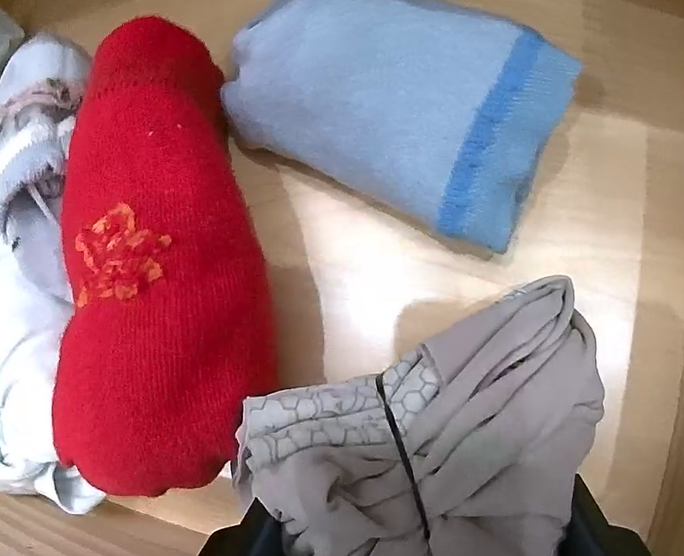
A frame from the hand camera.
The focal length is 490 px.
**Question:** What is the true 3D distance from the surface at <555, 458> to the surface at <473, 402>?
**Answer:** 0.020 meters

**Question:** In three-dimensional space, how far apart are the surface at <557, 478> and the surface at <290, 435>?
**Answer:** 0.051 meters

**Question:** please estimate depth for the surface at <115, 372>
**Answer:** 0.092 meters

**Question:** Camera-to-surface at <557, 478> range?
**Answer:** 0.078 meters

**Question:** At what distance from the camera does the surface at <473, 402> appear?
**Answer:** 0.081 meters

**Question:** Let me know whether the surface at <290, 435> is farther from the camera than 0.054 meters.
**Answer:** Yes

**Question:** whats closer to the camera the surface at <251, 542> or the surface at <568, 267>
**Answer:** The surface at <251, 542>

